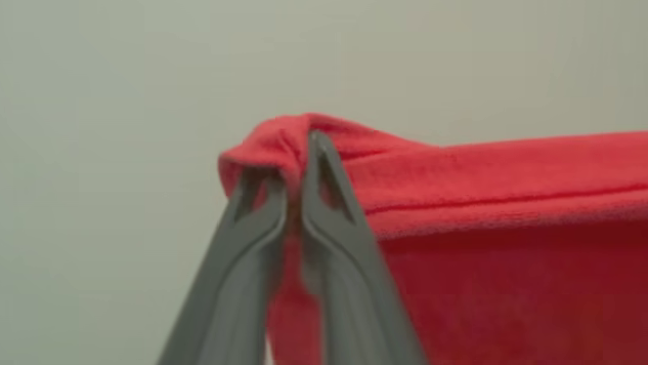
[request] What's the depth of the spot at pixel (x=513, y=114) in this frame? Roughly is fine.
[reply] 355 mm
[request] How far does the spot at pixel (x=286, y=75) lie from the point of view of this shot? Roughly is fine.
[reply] 382 mm
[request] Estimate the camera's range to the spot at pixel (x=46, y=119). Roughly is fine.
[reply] 361 mm
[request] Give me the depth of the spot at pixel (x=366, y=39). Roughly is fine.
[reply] 378 mm
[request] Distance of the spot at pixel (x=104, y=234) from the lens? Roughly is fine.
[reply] 391 mm
